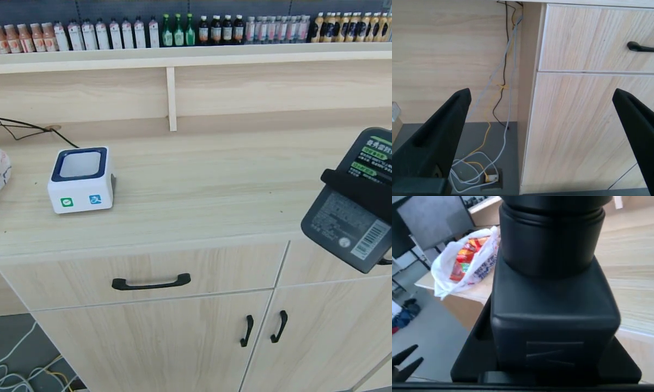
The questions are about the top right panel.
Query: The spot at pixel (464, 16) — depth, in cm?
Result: about 78.6 cm
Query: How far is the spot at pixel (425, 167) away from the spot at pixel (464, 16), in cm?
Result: about 81.7 cm
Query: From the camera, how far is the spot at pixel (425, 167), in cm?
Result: about 7.5 cm
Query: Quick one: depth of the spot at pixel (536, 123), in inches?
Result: about 19.4 in
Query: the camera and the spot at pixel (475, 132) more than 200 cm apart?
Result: no
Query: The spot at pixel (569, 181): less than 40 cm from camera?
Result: no
